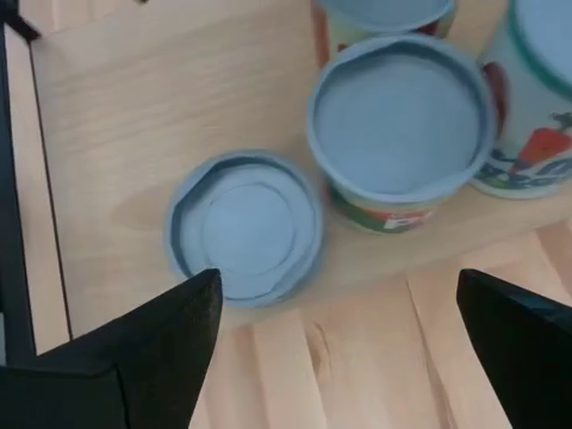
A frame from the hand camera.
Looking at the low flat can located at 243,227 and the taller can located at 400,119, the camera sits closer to the taller can.
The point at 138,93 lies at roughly 22 centimetres from the camera.
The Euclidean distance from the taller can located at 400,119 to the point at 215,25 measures 14 centimetres.
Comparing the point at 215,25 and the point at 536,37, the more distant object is the point at 215,25.
